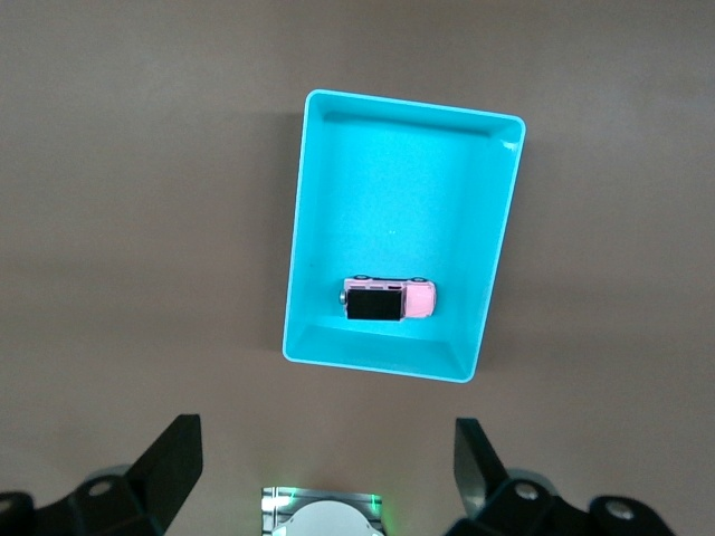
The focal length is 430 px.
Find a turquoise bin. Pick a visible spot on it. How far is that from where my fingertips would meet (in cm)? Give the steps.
Where the fingertips would meet: at (331, 427), depth ≈ 16.4 cm
Turquoise bin: at (406, 183), depth ≈ 56.0 cm
Ahead = object depth − fingertip depth = 56.0 − 16.4 = 39.6 cm
Right of the fingertips ≈ 7.0 cm
Down from the fingertips ≈ -17.1 cm
Distance = √(ahead² + right² + down²) = √(39.6² + 7.0² + (-17.1)²) = 43.7 cm
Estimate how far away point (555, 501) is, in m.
0.105
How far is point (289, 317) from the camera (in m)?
0.520
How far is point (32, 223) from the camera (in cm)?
59.2
